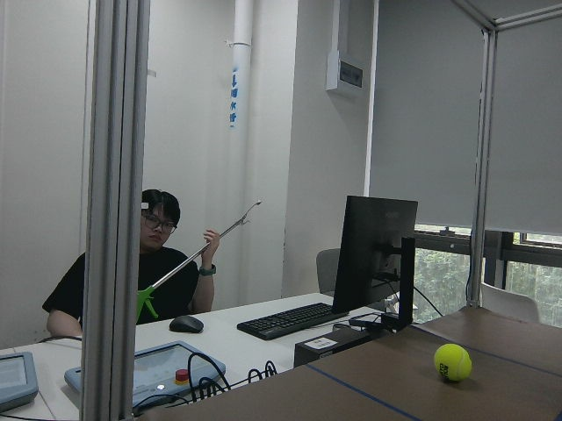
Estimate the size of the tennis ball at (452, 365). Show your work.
True span ≈ 6.6 cm
Opposite edges: (452, 344), (452, 380)
Span in pixels = 380 − 344 = 36 px
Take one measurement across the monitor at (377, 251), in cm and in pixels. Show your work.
True span ≈ 32.1 cm
Opposite edges: (373, 303), (382, 198)
Span in pixels = √((382 − 373)² + (303 − 198)²) = 105 px
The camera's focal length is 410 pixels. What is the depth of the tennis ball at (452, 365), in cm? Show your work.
Depth = focal length × true span / span in pixels = 410 × 6.6 / 36 = 75.2 cm
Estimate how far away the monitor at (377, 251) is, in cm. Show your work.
Depth = focal length × true span / span in pixels = 410 × 32.1 / 105 = 125.3 cm
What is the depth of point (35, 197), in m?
2.166
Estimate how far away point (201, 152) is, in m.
2.738
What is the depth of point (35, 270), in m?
2.176
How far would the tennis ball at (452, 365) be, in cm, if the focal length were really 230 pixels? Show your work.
Depth = focal length × true span / span in pixels = 230 × 6.6 / 36 = 42.2 cm
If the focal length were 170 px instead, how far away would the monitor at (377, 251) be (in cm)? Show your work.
Depth = focal length × true span / span in pixels = 170 × 32.1 / 105 = 52.0 cm
